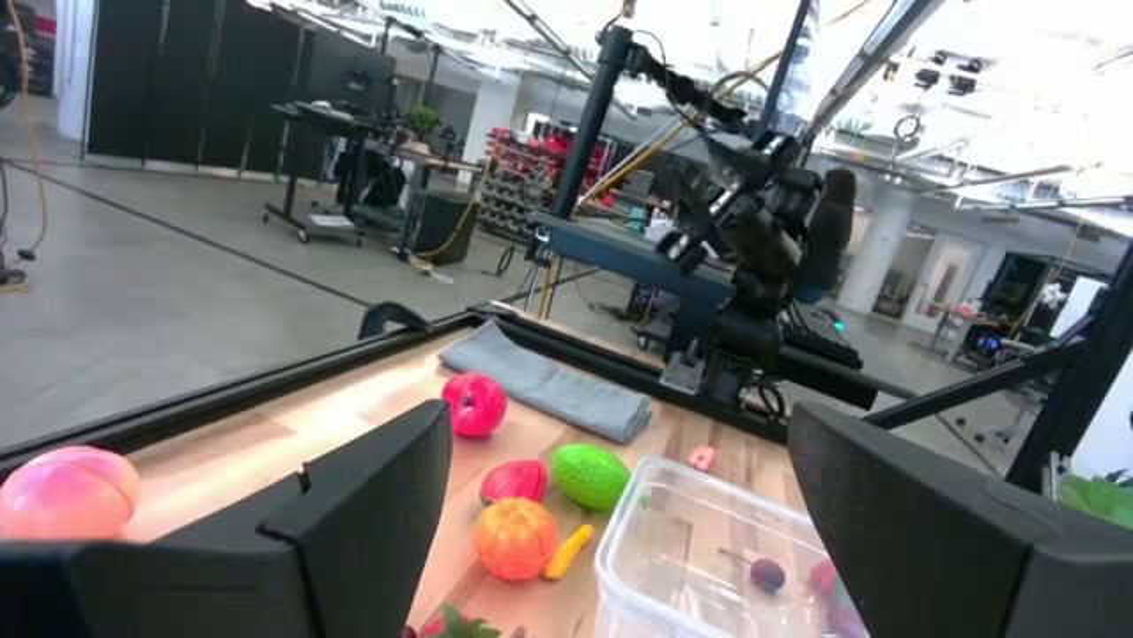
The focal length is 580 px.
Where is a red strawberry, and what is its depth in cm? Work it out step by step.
Location: (517, 479)
Opposite edges: (481, 482), (547, 480)
Size in the image = sqrt((547 - 481)**2 + (482 - 480)**2) = 66 px
Actual size ~ 4.1 cm
Distance from the camera = focal length * actual size / size in the image = 580 * 4.1 / 66 = 36.0 cm
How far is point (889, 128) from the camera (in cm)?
370.4
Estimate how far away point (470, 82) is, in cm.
425.6
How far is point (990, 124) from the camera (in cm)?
350.1
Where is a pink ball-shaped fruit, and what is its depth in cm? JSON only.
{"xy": [473, 396], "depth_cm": 43.1}
